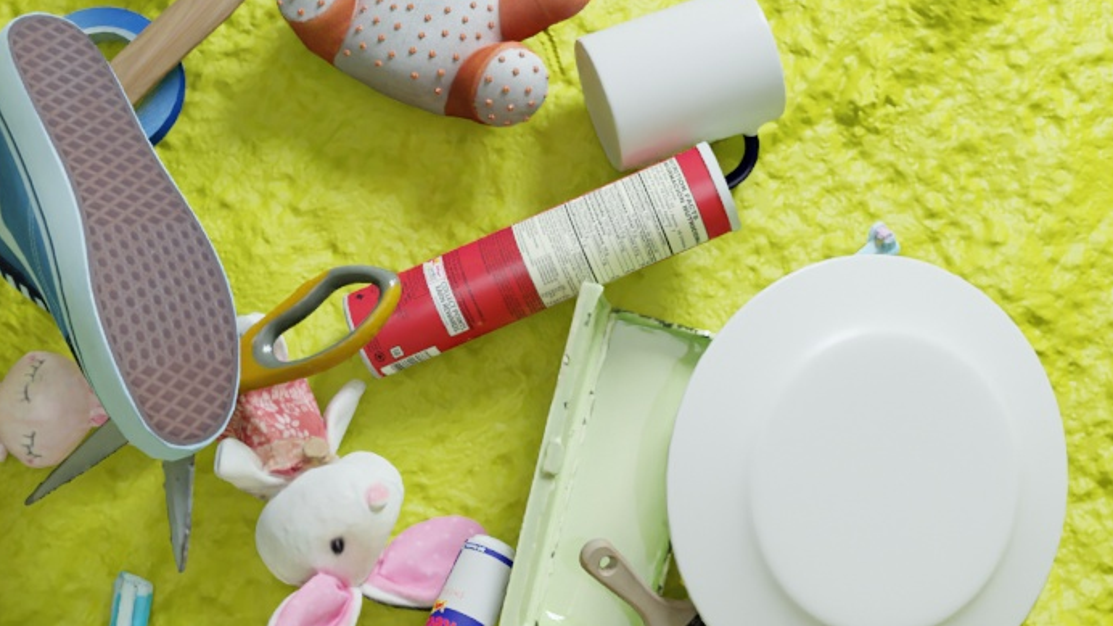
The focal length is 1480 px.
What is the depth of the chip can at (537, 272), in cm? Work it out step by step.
Opposite edges: (383, 328), (748, 174)
Actual span parallel to the image plane ~ 21.6 cm
Apparent span = sqrt((748 - 383)**2 + (328 - 174)**2) = 396 px
Depth = focal length * actual span / apparent span = 1480 * 21.6 / 396 = 80.7 cm
